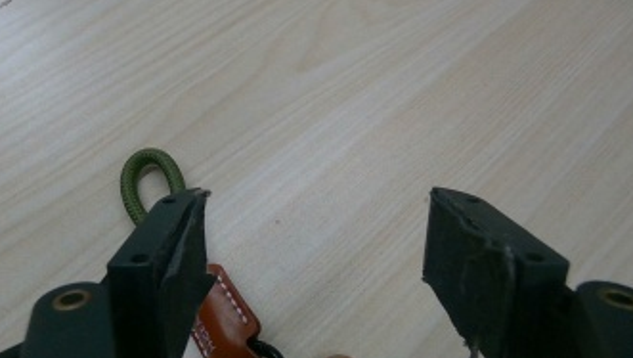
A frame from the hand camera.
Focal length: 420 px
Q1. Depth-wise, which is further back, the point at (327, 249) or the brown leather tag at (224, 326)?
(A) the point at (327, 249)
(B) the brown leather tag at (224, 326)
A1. A

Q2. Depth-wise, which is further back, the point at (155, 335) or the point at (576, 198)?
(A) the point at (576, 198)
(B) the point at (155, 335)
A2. A

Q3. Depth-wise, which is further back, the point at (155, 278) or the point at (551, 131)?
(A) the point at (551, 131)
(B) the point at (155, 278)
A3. A

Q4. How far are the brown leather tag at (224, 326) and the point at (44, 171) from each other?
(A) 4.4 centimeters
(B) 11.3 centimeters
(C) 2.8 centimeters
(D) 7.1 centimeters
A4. B

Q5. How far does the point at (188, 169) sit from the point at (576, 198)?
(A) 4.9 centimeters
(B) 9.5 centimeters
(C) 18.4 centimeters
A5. C

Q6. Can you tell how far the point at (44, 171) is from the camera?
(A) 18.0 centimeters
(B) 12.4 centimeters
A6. A

